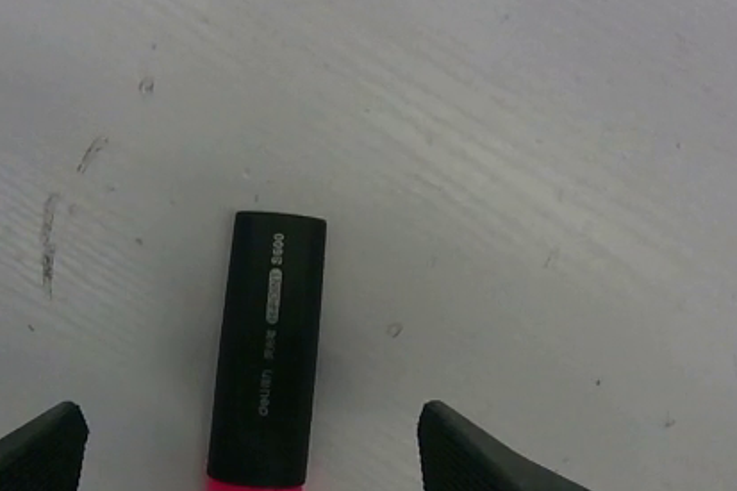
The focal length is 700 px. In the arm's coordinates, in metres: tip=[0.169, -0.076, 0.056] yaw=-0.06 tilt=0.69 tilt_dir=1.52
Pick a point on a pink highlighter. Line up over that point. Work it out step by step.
Pink highlighter: at (263, 399)
Spot straight below the gripper: (248, 413)
Gap right in the image ≈ 0.004 m
Gap up in the image ≈ 0.003 m
Image right, in the arm's axes = (cos(yaw), sin(yaw)) = (cos(-0.06), sin(-0.06)) = (0.998, -0.060)
Image up, in the arm's axes = (-sin(yaw), cos(yaw)) = (0.060, 0.998)
Move = gap right * image right + gap up * image up = 0.004 * (0.998, -0.060) + 0.003 * (0.060, 0.998) = (0.004, 0.003) m
Goal = tip + move = (0.169, -0.076) + (0.004, 0.003) = (0.173, -0.073) m
Distance to move = sqrt(0.004^2 + 0.003^2) = 0.005 m
Lined up before moving (within 0.02 m)? 0.005 < 0.02, so yes
